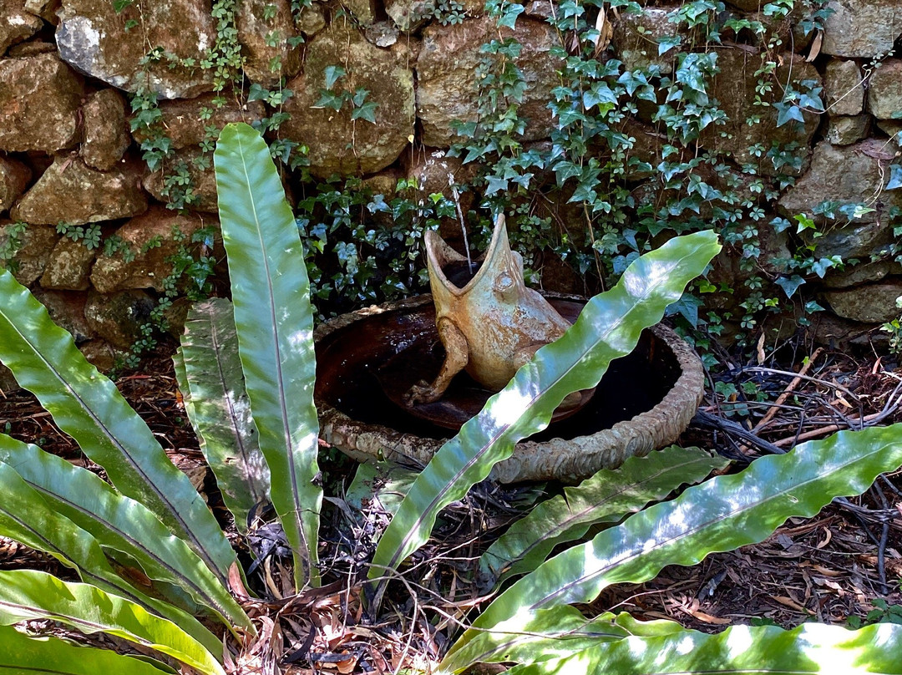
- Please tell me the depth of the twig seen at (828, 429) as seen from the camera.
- Somewhere near 81.4 inches.
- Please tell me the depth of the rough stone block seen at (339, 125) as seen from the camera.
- Somewhere near 84.7 inches.
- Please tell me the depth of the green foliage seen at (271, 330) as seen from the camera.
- Somewhere near 61.7 inches.
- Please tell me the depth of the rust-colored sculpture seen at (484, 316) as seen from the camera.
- Somewhere near 69.9 inches.
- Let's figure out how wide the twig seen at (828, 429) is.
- The twig seen at (828, 429): about 0.7 inches.
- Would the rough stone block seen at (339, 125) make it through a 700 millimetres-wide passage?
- yes
